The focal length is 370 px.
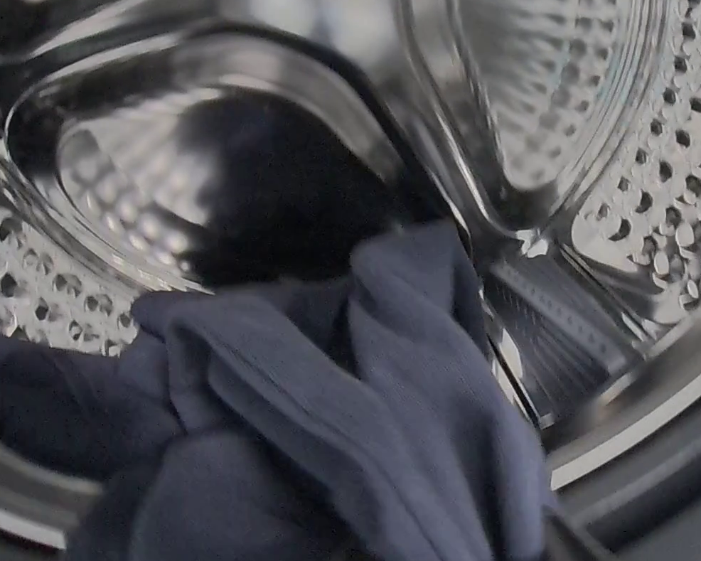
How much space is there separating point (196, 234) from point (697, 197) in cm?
36.0

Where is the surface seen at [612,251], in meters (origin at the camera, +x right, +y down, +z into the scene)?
(0.197, -0.027, 0.237)

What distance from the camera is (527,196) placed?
11.00 inches

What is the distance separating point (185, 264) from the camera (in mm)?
296

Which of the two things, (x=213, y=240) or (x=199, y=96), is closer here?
(x=199, y=96)

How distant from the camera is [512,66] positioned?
0.732 ft

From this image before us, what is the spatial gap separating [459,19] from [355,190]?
13.1 cm

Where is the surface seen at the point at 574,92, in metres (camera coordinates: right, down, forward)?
(0.166, -0.155, 0.239)

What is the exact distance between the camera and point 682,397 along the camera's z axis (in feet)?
0.268

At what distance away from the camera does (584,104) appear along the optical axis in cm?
24.1

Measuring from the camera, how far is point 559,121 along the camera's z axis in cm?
25.2

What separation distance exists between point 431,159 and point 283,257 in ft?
0.443

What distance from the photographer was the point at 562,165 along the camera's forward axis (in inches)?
10.50

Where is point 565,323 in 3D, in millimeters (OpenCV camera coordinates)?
(126, 25, 192)

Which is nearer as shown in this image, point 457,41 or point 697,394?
point 697,394

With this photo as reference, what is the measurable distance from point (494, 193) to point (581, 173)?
0.270 feet

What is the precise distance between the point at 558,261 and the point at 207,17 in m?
0.297

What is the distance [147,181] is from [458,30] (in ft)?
0.745

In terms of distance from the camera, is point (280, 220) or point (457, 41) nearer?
point (457, 41)

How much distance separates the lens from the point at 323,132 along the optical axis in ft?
0.757

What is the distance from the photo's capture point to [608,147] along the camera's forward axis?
0.245 metres
